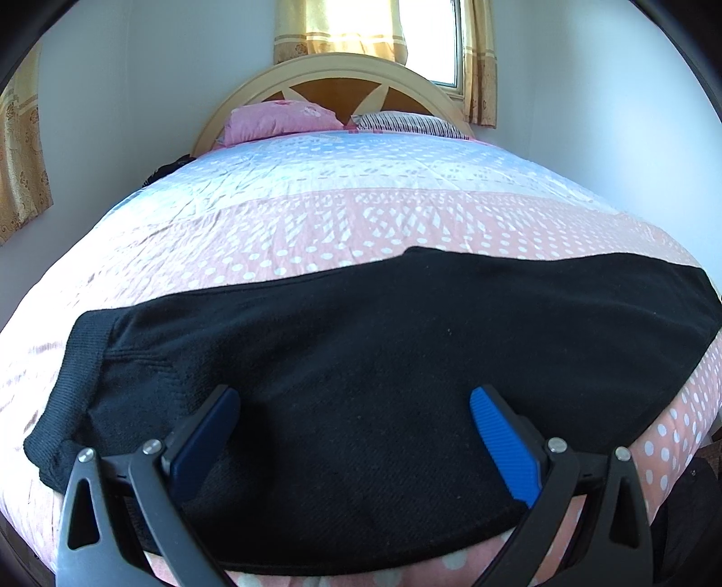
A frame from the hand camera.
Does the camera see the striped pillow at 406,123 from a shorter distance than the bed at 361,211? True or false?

False

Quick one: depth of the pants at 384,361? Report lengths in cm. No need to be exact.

12 cm

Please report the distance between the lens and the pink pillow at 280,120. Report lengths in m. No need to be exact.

1.09 m

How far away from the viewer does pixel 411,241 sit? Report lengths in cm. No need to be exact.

24 cm

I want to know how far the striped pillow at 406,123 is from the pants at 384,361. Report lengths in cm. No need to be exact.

160 cm

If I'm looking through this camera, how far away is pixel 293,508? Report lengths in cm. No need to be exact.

7 cm

